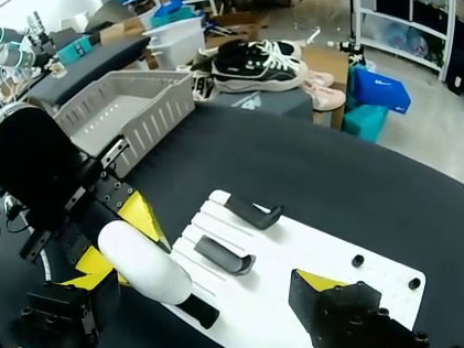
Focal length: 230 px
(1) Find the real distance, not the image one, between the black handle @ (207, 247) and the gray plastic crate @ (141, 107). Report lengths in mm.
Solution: ~429 mm
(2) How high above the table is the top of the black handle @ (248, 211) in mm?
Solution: ~43 mm
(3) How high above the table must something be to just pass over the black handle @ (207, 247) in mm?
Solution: ~42 mm
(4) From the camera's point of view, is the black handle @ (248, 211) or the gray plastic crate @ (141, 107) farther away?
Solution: The gray plastic crate
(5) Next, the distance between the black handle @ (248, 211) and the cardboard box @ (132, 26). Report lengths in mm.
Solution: ~2236 mm
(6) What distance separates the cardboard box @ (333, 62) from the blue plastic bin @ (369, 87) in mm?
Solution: ~231 mm
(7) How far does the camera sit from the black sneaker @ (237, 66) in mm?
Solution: ~624 mm
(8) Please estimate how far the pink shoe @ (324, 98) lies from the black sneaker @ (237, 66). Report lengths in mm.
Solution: ~328 mm
